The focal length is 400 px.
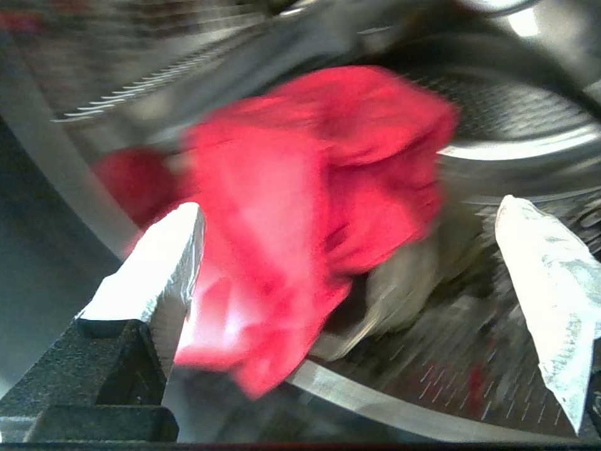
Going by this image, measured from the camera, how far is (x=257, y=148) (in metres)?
0.259

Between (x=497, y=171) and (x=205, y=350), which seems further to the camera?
(x=497, y=171)

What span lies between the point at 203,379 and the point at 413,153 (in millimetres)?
216

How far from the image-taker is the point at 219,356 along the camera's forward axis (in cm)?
23.6

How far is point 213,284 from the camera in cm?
24.3

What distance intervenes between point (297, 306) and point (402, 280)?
0.352 feet

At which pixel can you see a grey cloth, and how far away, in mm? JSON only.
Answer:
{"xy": [404, 282], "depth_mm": 319}

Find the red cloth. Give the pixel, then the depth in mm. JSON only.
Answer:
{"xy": [317, 207], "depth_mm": 242}

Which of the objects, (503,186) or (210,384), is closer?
(210,384)

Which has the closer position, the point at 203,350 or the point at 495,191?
the point at 203,350

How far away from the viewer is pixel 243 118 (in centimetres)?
28.0

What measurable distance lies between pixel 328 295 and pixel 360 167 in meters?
0.090

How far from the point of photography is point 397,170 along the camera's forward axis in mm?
298

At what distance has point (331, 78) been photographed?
32.2 centimetres

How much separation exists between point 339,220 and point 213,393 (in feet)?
0.442

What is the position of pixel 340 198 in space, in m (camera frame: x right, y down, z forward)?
(0.027, -0.017, 0.267)

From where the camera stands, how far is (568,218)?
422mm

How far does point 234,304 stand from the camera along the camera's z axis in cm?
24.4

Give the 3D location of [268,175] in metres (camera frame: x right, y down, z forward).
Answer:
(-0.019, -0.030, 0.250)
